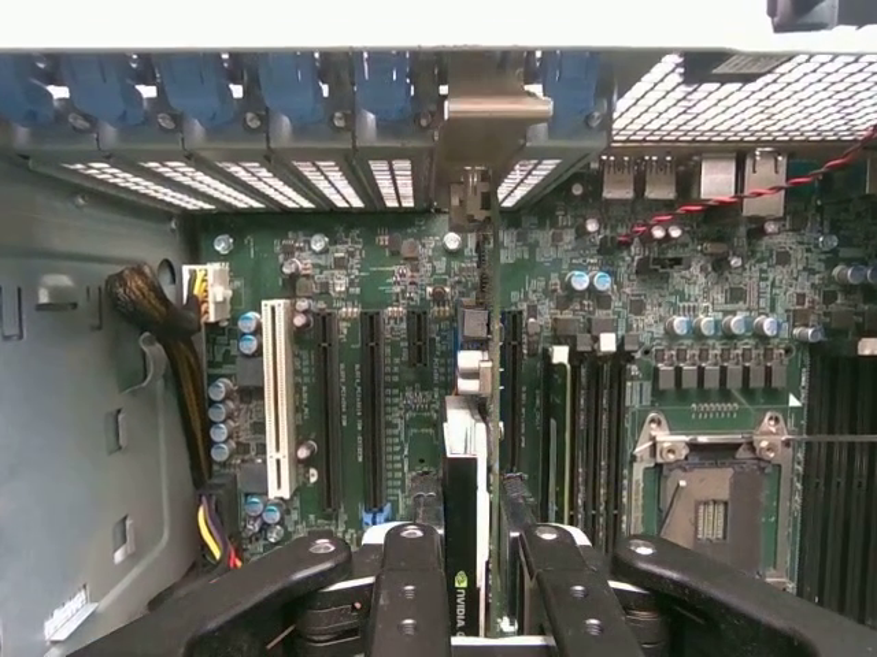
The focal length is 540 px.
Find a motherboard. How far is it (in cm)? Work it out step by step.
Position in the image: (655, 342)
Endpoints: (205, 348), (807, 378)
Span in the image = √((807 - 205)² + (378 - 348)²) = 603 px
Actual span ≈ 27.6 cm
Depth = focal length × actual span / span in the image = 540 × 27.6 / 603 = 24.7 cm
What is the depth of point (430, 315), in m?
0.241
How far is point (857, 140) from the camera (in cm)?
20.3
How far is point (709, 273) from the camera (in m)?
0.243
